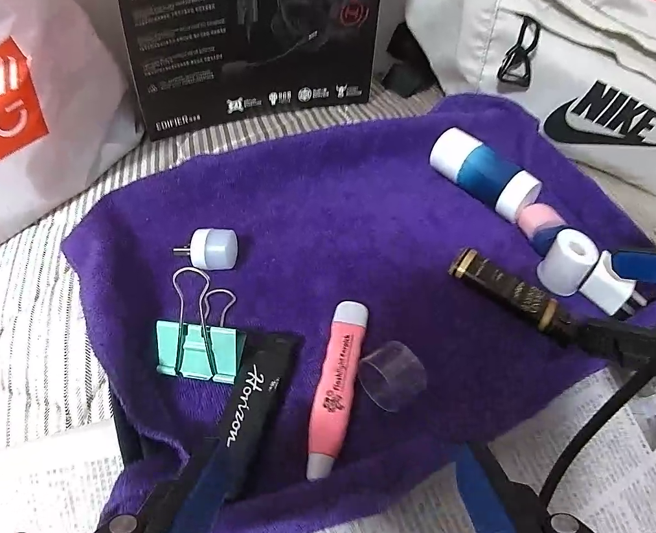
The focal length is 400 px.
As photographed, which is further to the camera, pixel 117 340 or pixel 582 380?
pixel 582 380

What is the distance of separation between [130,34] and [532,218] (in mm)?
324

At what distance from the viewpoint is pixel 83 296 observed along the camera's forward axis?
0.18m

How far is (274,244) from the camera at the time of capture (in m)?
0.24

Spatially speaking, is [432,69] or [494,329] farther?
[432,69]

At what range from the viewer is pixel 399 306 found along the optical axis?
0.21 m

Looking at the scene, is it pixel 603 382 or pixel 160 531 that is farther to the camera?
pixel 603 382

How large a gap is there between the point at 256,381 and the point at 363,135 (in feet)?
0.60

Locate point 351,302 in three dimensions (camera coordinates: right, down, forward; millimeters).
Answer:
(12, 18, 196)

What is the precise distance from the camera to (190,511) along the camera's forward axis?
7.2 centimetres

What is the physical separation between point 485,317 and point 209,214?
0.578 feet

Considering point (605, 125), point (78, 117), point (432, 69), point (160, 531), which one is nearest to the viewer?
point (160, 531)

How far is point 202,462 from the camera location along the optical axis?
0.09 metres

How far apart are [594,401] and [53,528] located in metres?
0.29

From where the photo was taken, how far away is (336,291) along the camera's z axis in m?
0.21

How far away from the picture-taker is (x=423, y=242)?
0.786ft

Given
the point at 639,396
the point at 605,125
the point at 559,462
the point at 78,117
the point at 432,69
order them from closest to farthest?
the point at 559,462 → the point at 639,396 → the point at 78,117 → the point at 605,125 → the point at 432,69

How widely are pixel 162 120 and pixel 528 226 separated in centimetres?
30.3

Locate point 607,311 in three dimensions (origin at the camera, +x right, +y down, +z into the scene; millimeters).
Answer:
(175, 20, 206)

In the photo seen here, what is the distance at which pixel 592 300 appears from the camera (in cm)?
21.2

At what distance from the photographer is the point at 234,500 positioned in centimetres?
13.7

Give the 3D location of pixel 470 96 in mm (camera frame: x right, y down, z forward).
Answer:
(119, -152, 308)

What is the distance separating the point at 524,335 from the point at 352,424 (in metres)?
0.11
